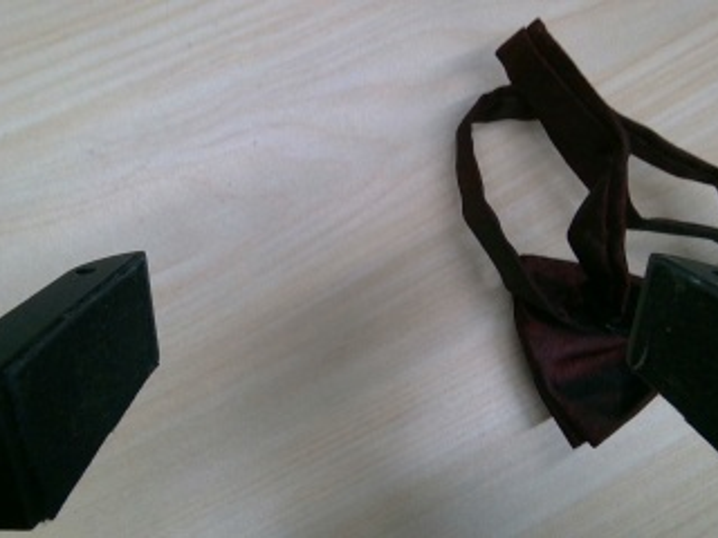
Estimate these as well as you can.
**I'm wondering how far point x=571, y=382 is from point x=416, y=106. Give it in centimeters.**
About 10.3 centimeters apart.

**I'm wondering how far point x=389, y=43 is from point x=335, y=88. Give it in centimeters.**
About 2.5 centimeters apart.

**I'm wondering how far point x=319, y=431 is from point x=324, y=474. Give it in centimeters.**
About 1.3 centimeters apart.

